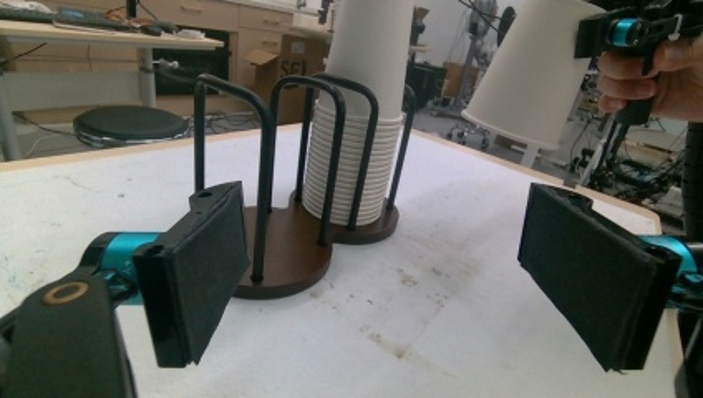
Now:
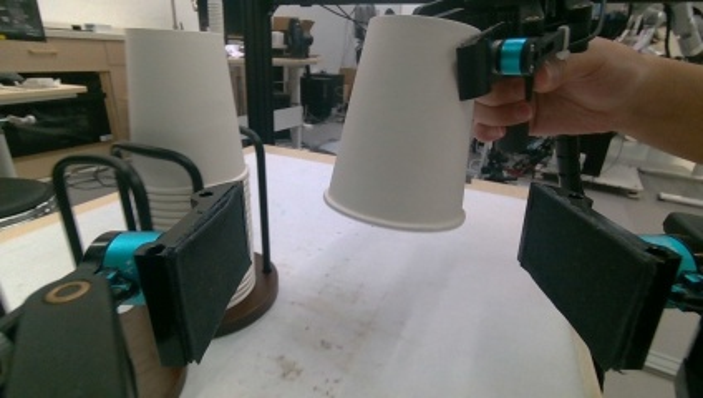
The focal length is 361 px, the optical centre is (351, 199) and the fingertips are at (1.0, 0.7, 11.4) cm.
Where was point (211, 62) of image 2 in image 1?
[404, 19]
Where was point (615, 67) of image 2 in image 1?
out of view
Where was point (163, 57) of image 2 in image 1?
[372, 10]
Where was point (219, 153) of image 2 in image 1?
[390, 95]
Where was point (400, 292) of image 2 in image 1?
[499, 254]
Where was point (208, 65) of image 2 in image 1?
[401, 21]
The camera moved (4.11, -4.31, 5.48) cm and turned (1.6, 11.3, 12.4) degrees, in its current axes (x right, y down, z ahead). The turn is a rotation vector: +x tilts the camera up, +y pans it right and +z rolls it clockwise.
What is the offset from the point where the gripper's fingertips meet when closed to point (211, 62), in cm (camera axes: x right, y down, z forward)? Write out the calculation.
Match in image 1: (404, 19)
Lens distortion: small
Corrected for the turn = (404, 19) rotated by (-1.6, -11.3, -12.4) degrees = (294, 32)
Parallax in x = 294 - 211 = 83 px
Pixels from centre = 294 - 351 = -57 px
Depth = (focal length * move right - pixels from centre * move ahead) / parallax = (361 * 4.11 - (-57) * 5.48) / 83 = (1483.71 - (-312.36)) / 83 = 1796.07 / 83 = 21.6 cm
Right of the camera ~ -8.5 cm
Down from the camera ~ -8.3 cm
Offset = (right, down, depth) - fingertips = (-8.5, -8.3, 21.6) - (1.0, 0.7, 11.4) = (-9.5, -9.0, 10.2) cm
Between the fingers? no
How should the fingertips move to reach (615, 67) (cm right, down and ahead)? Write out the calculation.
Match in image 1: out of view, so can't triangulate
Depth by eye ~ 22.9 cm
Right of the camera ~ 17.0 cm
Down from the camera ~ -8.5 cm
Offset = (right, down, depth) - fingertips = (17.0, -8.5, 22.9) - (1.0, 0.7, 11.4) = (16.0, -9.2, 11.5) cm
Between the fingers? no
